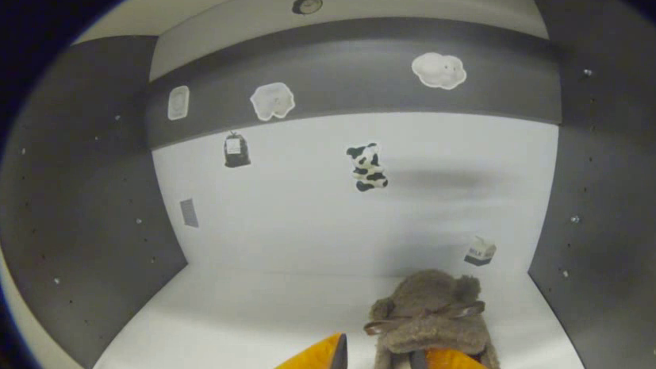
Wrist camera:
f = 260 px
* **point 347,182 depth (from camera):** 24.6cm
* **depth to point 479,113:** 19.6cm
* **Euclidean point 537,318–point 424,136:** 23.8cm
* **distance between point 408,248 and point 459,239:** 5.7cm
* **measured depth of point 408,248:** 25.2cm
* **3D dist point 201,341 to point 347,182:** 24.2cm
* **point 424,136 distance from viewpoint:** 21.6cm
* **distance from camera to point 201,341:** 19.5cm
